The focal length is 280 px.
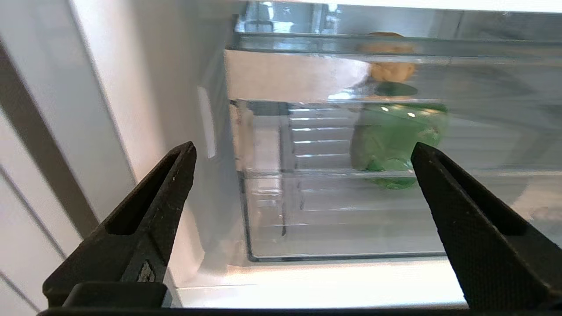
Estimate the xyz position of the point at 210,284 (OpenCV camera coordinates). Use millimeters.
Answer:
(-46, 80, 179)

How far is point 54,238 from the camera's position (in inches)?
7.15

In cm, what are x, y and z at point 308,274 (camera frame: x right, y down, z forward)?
(1.7, 7.6, 18.3)

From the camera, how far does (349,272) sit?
7.22 inches

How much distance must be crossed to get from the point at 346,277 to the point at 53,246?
19.3 cm

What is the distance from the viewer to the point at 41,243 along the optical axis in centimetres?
18.1

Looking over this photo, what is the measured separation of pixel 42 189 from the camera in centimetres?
16.1

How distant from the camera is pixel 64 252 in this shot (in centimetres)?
19.1

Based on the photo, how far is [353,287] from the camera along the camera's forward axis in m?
0.19

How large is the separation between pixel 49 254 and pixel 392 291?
235 millimetres

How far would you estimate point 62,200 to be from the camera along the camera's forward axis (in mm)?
168

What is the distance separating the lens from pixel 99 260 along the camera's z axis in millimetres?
65

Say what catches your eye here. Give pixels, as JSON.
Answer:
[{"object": "dark green bell pepper", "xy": [395, 140]}, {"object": "clear fridge drawer", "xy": [342, 219]}, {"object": "tan potato", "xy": [390, 70]}]

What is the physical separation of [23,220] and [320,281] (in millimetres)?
186
